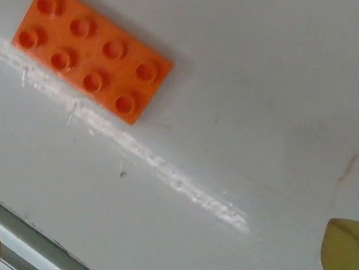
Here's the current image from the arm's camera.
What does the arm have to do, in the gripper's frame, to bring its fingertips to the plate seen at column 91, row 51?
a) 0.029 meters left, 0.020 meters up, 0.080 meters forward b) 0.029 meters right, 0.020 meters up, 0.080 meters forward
a)
